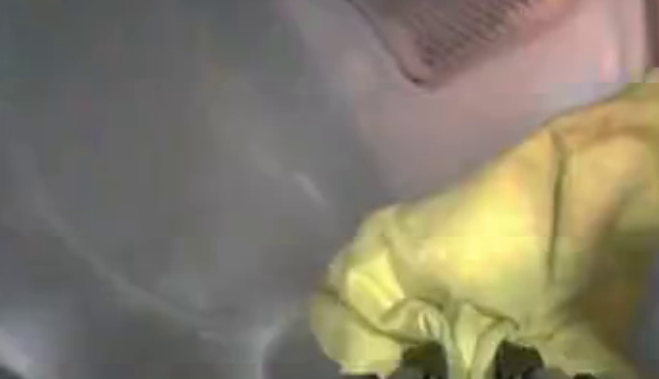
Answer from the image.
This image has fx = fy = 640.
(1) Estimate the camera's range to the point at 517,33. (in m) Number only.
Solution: 0.510
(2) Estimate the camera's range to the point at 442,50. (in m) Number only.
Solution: 0.516
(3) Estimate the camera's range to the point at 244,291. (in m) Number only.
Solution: 0.568
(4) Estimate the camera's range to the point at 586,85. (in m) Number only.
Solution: 0.512
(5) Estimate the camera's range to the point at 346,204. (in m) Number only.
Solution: 0.550
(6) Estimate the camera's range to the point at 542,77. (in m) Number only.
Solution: 0.515
